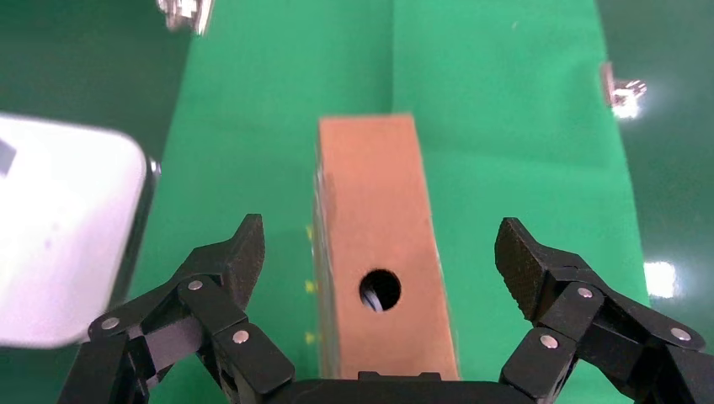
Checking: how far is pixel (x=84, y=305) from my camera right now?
~0.379 meters

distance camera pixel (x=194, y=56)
~0.466 meters

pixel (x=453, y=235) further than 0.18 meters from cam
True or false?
true

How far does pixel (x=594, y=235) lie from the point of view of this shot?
~0.430 meters

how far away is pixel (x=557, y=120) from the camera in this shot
~0.470 meters

